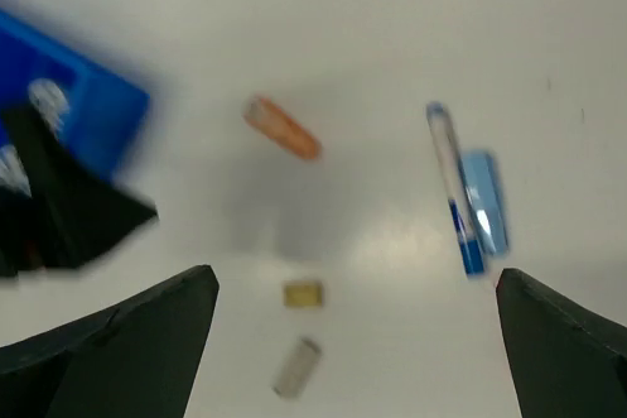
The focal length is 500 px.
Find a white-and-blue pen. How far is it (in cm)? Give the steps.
Location: (439, 119)
Edge pixels: (435, 103), (478, 273)
Span in the image = √((478 - 435)² + (273 - 103)²) = 175 px
Physical span ≈ 14.6 cm
Depth = focal length · physical span / span in the image = 500 · 14.6 / 175 = 41.7 cm
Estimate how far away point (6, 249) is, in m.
0.27
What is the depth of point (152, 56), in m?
0.52
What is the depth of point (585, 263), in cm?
37.5
